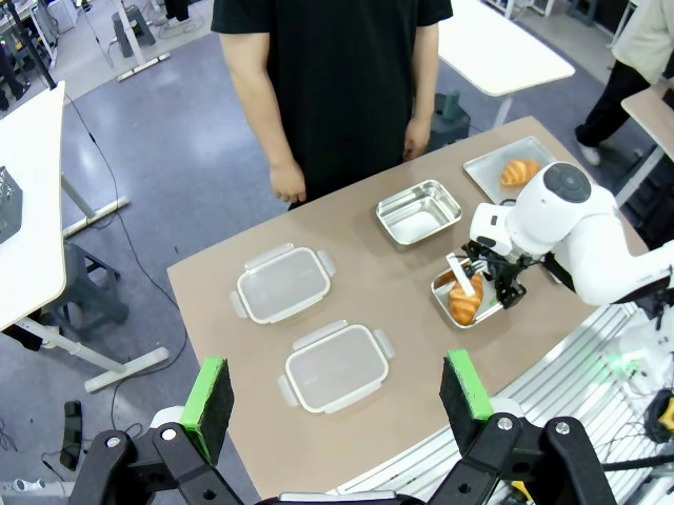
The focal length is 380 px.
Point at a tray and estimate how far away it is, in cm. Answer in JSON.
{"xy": [424, 209], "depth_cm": 92.3}
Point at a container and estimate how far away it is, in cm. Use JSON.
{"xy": [338, 365], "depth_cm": 74.6}
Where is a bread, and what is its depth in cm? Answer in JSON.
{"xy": [467, 318], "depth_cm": 75.6}
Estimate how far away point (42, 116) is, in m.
1.186
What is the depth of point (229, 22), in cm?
58.8
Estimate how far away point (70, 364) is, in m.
1.575
